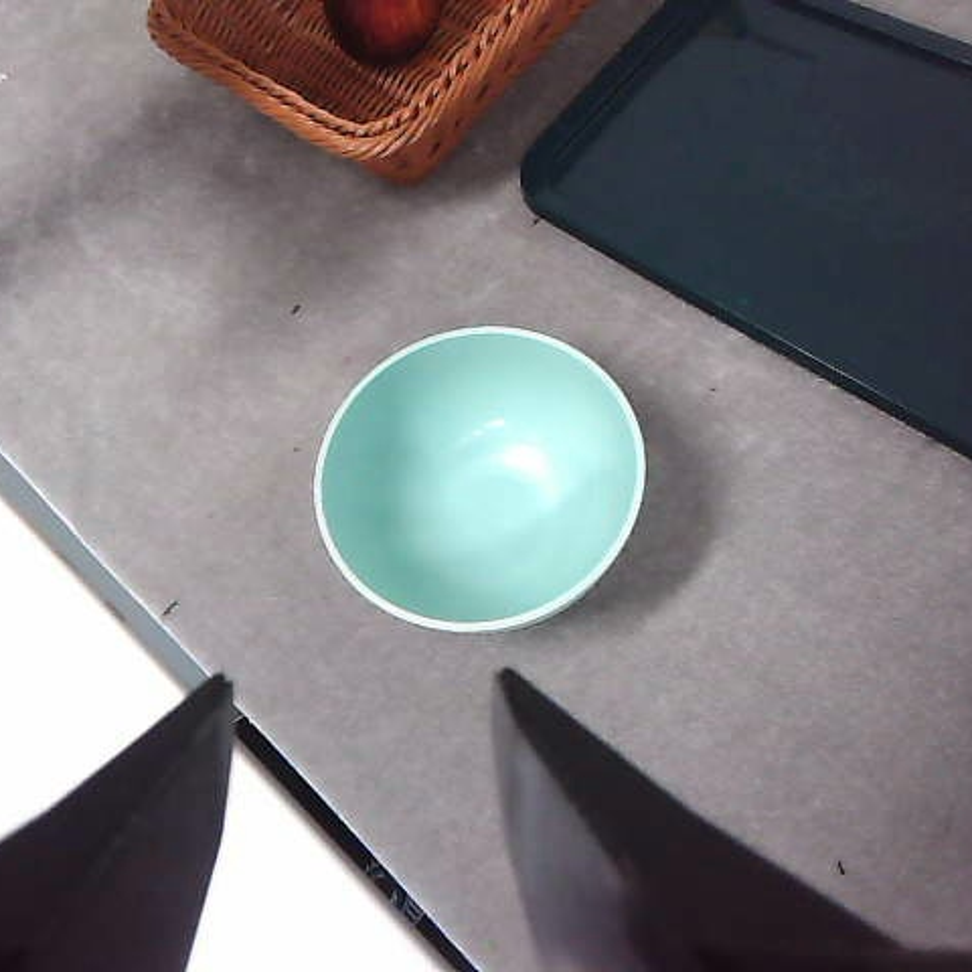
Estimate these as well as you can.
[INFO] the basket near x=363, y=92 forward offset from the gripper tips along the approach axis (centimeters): 42
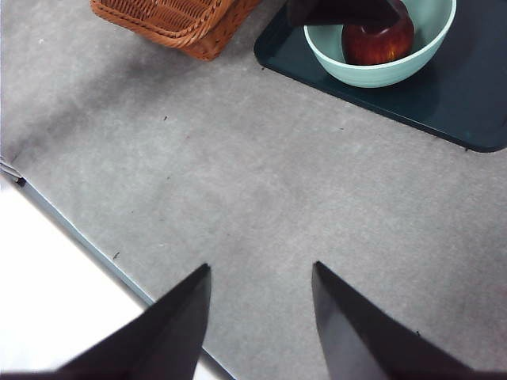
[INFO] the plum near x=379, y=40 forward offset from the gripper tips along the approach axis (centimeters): 21
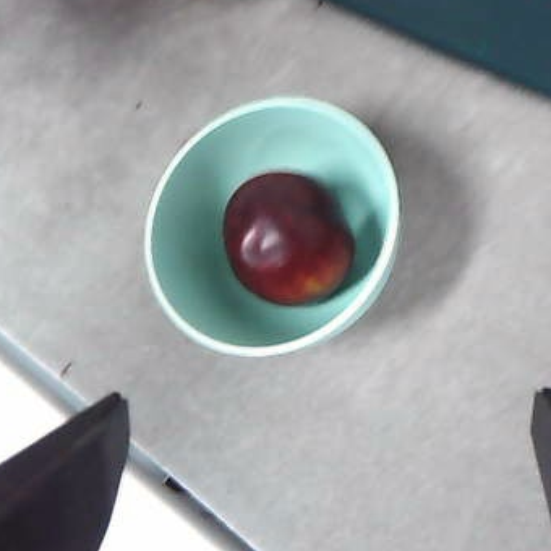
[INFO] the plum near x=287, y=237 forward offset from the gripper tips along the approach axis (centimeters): 19
